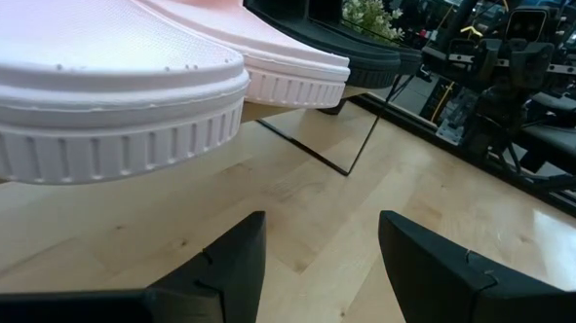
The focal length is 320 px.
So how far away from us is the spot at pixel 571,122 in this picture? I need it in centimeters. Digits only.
101.9
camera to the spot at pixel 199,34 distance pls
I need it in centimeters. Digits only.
13.4
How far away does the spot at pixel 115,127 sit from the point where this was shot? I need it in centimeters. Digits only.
6.4
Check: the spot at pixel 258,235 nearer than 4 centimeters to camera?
no
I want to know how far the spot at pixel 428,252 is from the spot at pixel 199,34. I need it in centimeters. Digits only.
12.0
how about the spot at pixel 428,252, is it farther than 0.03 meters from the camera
yes
